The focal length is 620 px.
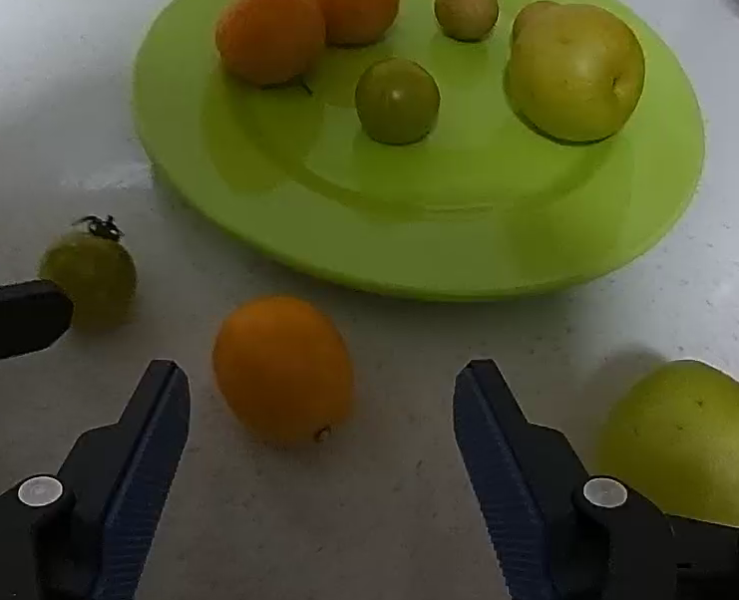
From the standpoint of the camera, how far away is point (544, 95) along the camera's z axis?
191mm

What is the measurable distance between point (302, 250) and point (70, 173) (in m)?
0.099

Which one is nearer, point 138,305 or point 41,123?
point 138,305

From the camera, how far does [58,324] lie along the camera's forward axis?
0.130m

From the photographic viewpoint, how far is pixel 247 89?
0.696ft

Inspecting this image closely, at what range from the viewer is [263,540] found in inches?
5.44

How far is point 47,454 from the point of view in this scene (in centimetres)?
14.3

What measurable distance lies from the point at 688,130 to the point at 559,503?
17.4 centimetres

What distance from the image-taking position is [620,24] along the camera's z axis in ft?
0.594

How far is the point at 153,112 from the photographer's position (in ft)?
0.621

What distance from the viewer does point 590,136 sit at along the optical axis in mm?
196

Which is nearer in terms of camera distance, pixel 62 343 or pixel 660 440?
pixel 660 440

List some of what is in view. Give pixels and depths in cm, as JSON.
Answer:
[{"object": "green apple", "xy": [696, 445], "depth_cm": 11.3}, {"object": "green tomato", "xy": [90, 277], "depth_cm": 15.0}, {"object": "green plate", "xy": [412, 240], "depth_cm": 17.3}]

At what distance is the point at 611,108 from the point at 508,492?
0.145 meters

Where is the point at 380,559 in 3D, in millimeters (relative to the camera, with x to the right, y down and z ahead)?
(3, 62, 137)

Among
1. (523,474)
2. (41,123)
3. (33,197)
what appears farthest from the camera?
(41,123)

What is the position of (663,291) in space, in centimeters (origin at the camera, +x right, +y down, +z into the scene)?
(9.6, 0.0, 18.4)

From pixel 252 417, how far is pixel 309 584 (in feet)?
0.140
